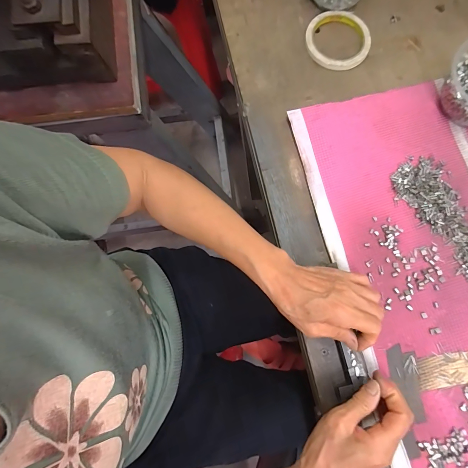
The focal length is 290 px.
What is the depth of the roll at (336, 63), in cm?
44.7
